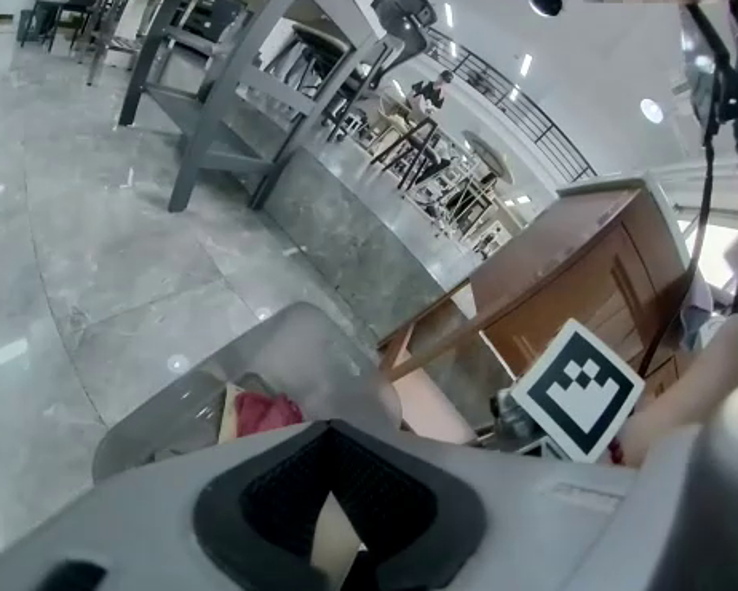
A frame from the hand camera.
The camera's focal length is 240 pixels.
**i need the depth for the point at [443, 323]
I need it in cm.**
79.4

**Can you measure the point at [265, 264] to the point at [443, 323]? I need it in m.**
0.606

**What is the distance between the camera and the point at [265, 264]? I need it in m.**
0.714

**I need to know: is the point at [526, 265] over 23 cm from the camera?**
Yes

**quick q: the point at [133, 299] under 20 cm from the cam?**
No

